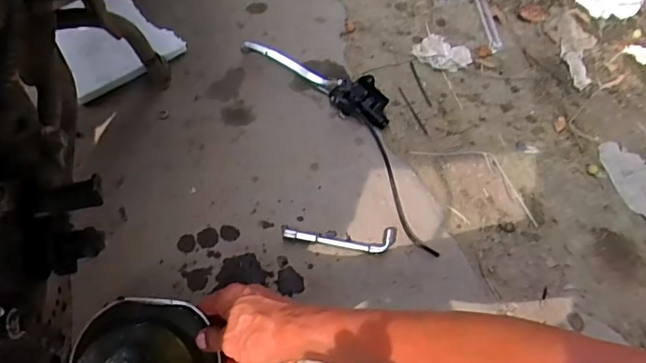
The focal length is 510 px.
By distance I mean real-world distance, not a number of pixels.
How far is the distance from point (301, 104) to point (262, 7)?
192 mm

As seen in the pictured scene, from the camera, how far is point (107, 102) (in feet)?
2.341

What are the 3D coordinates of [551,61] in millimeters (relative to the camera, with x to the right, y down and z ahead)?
(337, -177, 754)

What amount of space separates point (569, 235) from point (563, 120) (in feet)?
0.556

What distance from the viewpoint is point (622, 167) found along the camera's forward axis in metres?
0.678

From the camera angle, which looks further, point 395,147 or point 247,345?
point 395,147

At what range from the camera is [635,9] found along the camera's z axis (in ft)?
2.521

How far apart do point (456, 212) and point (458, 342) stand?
1.160ft

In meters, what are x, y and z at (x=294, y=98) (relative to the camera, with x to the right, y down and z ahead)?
(-0.040, -0.116, 0.718)

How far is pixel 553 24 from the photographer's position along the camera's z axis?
0.782m

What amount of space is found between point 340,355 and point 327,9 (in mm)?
557

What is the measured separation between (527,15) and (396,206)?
39.2 cm

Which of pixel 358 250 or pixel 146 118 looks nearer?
pixel 358 250

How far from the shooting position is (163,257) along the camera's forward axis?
0.621 m

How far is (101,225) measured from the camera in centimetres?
63.4

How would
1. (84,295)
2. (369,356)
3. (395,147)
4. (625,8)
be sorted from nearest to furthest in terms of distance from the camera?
(369,356) < (84,295) < (395,147) < (625,8)

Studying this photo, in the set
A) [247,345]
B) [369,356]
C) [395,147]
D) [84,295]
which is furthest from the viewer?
[395,147]

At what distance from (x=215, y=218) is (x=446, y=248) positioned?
0.949ft

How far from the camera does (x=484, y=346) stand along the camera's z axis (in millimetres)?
308

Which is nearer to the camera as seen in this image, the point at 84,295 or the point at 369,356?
the point at 369,356

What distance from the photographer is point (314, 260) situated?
62.1cm

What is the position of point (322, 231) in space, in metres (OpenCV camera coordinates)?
(-0.001, 0.062, 0.636)

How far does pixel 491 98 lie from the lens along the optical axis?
0.731 meters
